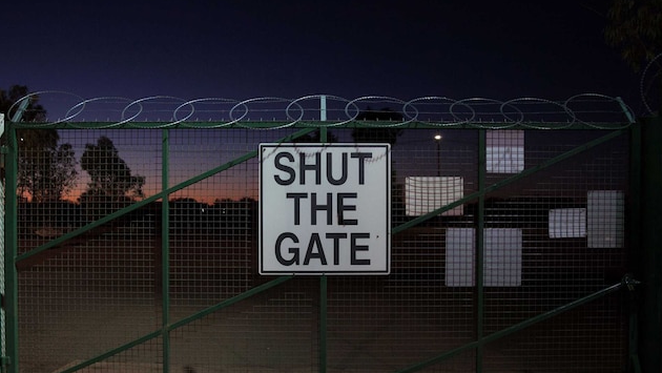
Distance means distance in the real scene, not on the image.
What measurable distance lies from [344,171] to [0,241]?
348 centimetres

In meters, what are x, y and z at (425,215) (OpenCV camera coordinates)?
(0.92, 0.29, 5.59)

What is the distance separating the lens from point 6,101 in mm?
29968

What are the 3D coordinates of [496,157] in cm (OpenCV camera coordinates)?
(164, -29, 566)

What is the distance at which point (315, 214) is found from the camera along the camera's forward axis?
5555 millimetres

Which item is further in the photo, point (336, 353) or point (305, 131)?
point (336, 353)

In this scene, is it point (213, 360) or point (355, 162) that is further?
point (213, 360)

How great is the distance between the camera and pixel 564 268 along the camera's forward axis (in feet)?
19.4

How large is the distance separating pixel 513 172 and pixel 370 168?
56.2 inches

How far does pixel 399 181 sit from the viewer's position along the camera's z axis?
5.70 meters

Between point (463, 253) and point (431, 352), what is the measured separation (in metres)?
2.56

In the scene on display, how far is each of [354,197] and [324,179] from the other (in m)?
0.34

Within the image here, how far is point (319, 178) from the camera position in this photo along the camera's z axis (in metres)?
5.55

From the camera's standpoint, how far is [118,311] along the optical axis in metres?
9.99

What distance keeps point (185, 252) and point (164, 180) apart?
79 centimetres

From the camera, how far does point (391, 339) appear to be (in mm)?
8465

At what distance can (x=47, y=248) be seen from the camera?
18.1ft

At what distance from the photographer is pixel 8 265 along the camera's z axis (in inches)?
221

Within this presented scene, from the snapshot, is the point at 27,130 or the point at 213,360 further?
the point at 213,360

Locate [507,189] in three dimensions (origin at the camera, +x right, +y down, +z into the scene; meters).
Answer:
(1.76, 0.03, 5.72)

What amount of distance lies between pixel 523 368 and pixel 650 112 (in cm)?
324
